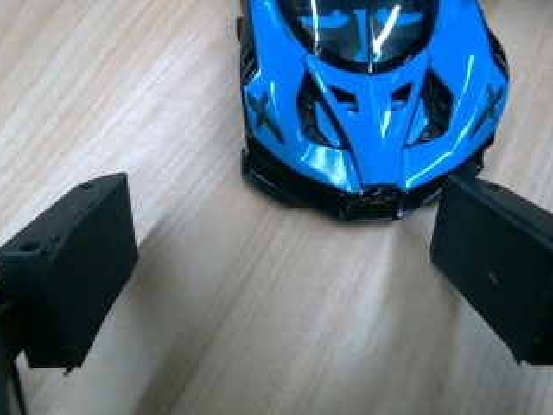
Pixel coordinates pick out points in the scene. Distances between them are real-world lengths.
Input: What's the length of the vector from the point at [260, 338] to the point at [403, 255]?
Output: 44 millimetres.
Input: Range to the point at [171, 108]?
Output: 117 millimetres.
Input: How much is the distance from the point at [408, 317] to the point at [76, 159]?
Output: 103 millimetres.
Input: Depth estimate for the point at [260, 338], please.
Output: 93 millimetres.
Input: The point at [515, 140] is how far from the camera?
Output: 118 millimetres.
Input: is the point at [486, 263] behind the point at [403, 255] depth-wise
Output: No.
